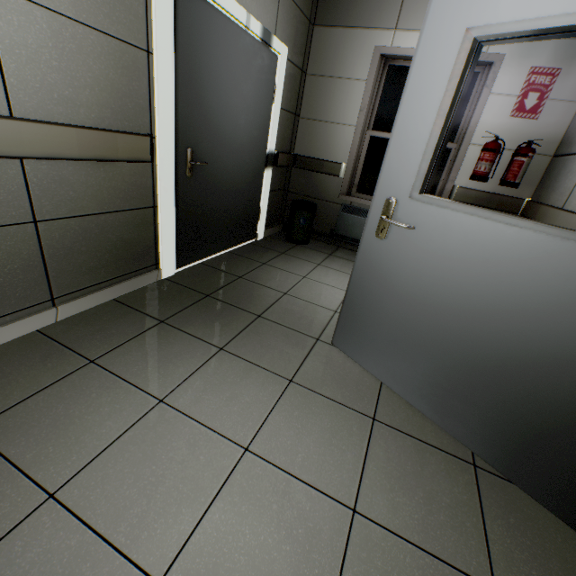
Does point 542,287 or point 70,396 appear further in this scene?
point 70,396

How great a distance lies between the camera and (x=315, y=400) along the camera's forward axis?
1.62m

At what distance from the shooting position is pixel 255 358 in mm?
1841

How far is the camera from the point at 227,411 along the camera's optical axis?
57.2 inches

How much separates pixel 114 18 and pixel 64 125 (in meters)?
0.69

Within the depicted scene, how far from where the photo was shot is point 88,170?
1.74 m

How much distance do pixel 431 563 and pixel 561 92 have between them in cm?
418

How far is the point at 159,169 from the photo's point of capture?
7.12 feet

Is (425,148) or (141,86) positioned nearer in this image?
(425,148)

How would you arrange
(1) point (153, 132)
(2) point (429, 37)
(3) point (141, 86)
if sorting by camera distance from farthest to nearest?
(1) point (153, 132) > (3) point (141, 86) > (2) point (429, 37)

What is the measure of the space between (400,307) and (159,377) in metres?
1.39

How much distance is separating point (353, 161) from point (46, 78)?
3.31 metres

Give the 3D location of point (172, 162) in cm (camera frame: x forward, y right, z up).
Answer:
(226, -91, 98)

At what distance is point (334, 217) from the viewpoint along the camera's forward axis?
14.1 ft

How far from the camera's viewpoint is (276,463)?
1.26m

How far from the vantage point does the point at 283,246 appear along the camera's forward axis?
3975mm

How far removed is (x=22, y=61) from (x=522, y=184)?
14.3ft

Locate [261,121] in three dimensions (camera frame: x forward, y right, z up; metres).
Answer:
(3.20, -0.29, 1.84)

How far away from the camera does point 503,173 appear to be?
3180 millimetres

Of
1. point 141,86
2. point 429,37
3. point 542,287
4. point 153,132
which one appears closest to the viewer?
point 542,287

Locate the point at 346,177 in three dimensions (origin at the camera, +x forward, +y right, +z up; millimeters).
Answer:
(4008, 808, 1534)

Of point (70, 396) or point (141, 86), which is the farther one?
point (141, 86)

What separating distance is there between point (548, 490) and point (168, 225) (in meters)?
2.81
